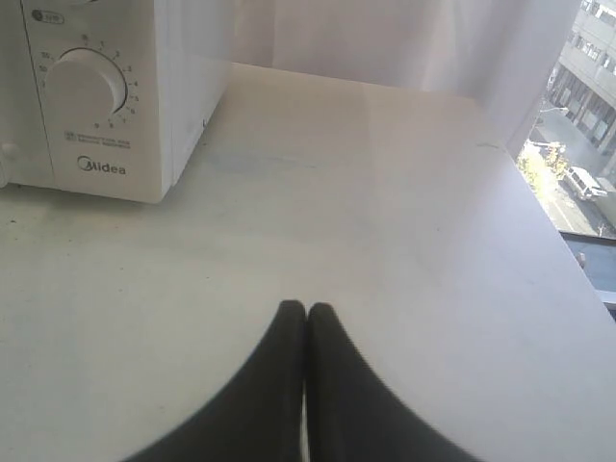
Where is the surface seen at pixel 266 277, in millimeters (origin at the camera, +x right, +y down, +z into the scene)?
(-31, 51, 358)

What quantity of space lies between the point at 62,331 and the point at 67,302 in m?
0.025

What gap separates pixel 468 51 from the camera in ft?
2.381

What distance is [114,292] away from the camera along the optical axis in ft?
1.080

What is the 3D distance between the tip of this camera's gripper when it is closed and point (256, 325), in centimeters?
20.7

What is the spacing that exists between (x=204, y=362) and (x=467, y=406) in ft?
0.527

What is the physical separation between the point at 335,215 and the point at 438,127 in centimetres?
27.0

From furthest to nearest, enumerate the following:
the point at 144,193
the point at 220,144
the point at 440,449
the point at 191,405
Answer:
1. the point at 220,144
2. the point at 144,193
3. the point at 191,405
4. the point at 440,449

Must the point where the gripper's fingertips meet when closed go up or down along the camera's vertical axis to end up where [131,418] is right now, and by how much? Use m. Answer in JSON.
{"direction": "down", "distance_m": 0.080}

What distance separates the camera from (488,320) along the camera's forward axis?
34.9 cm

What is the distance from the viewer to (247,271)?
14.22 inches

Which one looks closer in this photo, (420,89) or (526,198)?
(526,198)

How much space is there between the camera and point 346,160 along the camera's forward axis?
20.75 inches

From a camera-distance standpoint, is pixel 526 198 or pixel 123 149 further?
pixel 526 198

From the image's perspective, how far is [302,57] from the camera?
2.498 ft

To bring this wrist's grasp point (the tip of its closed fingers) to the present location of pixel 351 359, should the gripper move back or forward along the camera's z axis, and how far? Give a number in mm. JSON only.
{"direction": "back", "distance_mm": 32}

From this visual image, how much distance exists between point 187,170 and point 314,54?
1.238 feet

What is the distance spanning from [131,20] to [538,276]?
1.185ft

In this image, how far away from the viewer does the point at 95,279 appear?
13.24 inches

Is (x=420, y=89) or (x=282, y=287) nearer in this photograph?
(x=282, y=287)

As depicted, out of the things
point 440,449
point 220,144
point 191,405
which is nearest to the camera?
point 440,449

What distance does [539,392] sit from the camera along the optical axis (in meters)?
0.302

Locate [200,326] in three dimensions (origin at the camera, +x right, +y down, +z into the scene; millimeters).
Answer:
(-70, 77, 313)

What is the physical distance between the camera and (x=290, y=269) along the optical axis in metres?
0.369

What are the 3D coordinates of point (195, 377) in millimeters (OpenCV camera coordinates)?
(-65, 99, 281)

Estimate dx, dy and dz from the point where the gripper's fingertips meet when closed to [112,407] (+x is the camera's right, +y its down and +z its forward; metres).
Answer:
(-0.105, 0.075, 0.140)

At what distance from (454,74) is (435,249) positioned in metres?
0.435
